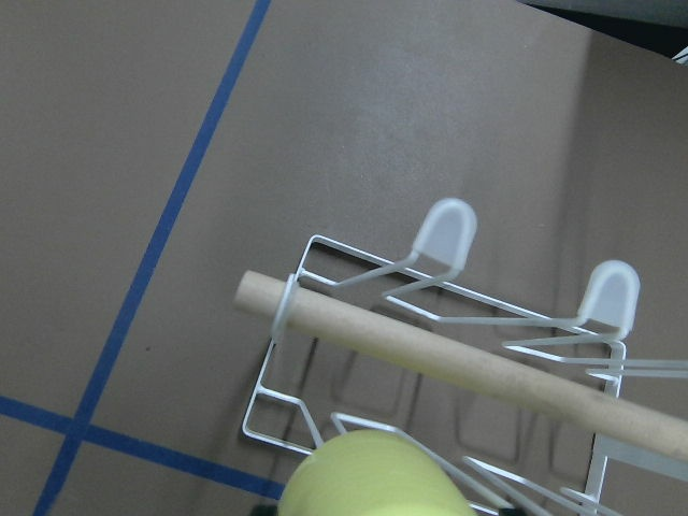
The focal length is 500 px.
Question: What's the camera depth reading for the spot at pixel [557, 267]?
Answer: About 35.8cm.

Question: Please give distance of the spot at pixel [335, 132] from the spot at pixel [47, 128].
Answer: About 19.5cm.

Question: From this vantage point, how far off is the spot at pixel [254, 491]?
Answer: About 30.2cm.

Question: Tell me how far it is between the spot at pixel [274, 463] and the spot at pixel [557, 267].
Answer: About 23.6cm.

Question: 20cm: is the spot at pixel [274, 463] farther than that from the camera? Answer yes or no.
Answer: Yes.

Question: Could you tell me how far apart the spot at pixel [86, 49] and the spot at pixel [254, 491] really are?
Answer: About 31.8cm.

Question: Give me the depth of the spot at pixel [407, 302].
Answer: About 33.8cm.

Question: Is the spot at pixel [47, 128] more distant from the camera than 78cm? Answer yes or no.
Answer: No.

